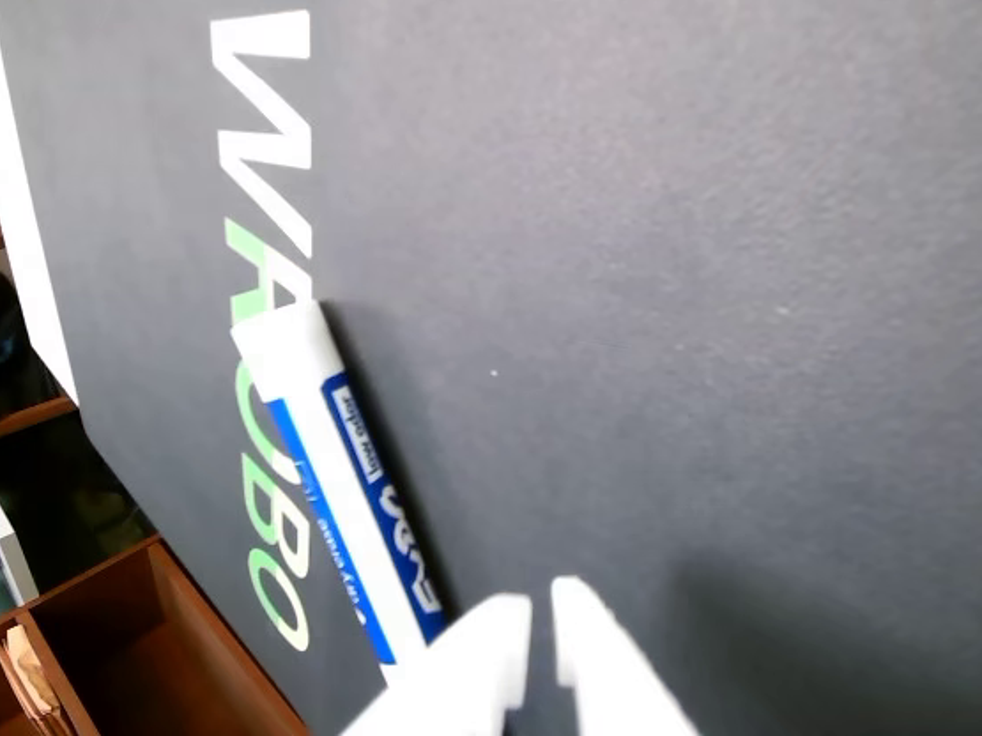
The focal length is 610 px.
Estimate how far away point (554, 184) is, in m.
0.090
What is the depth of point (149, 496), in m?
0.297
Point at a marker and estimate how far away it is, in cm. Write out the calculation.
Position in the image: (289, 351)
Opposite edges: (310, 502), (384, 469)
Span in the image = √((384 - 310)² + (502 - 469)²) = 81 px
True span ≈ 1.7 cm
Distance = focal length × true span / span in the image = 610 × 1.7 / 81 = 12.8 cm
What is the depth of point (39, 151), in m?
0.249
